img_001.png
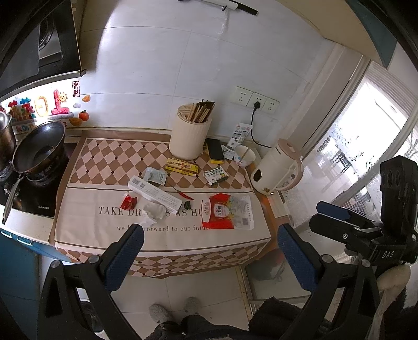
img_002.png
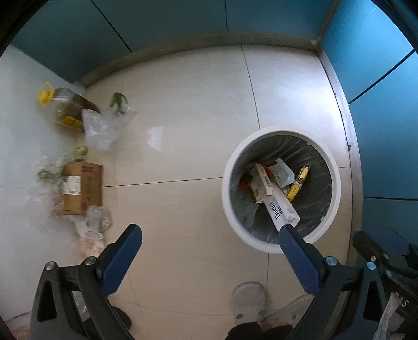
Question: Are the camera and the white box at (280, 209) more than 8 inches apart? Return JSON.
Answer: {"value": true}

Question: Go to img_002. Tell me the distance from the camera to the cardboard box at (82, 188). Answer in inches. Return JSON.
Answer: {"value_in": 19.4}

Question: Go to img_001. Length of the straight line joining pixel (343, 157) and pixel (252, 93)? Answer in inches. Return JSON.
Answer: {"value_in": 20.8}

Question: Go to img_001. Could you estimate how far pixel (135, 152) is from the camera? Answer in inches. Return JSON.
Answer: {"value_in": 26.2}

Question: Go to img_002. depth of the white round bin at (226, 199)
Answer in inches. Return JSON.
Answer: {"value_in": 11.8}

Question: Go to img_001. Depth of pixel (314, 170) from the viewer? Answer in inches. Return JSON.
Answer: {"value_in": 27.8}

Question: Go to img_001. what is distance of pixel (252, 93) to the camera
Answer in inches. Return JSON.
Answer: {"value_in": 26.5}

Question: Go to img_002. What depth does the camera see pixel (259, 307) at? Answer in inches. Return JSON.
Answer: {"value_in": 17.0}

